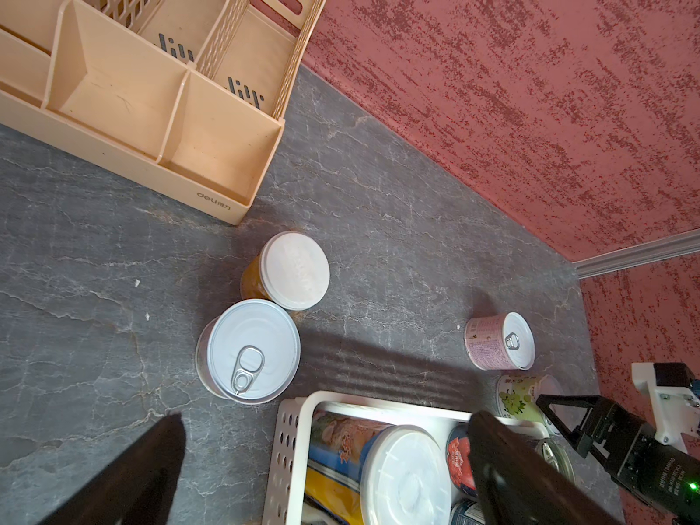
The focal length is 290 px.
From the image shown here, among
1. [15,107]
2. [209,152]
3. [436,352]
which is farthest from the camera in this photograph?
[436,352]

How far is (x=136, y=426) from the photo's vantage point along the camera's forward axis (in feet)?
0.716

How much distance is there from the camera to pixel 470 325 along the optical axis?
48.1 centimetres

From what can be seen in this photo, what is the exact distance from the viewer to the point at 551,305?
0.667 metres

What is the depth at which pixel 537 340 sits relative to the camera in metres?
0.596

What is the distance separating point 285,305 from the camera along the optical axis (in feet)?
0.802

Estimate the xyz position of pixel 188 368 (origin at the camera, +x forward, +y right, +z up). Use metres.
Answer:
(0.249, -0.143, -0.088)

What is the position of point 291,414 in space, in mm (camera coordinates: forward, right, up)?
(252, -51, -123)

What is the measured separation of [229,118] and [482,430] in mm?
283

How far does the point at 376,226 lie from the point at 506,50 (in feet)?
0.954

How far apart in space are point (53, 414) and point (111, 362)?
4.3 centimetres

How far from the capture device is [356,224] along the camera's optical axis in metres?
0.412

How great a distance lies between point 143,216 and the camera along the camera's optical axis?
0.852 feet

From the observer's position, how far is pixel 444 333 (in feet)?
1.485

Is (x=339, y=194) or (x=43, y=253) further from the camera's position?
(x=339, y=194)

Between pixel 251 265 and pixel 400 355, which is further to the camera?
pixel 400 355

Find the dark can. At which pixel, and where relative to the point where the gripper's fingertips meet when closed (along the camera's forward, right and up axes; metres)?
(456, 455), offset (0.280, 0.136, -0.171)

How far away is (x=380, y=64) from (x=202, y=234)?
0.372 meters

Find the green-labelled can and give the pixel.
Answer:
(518,399)
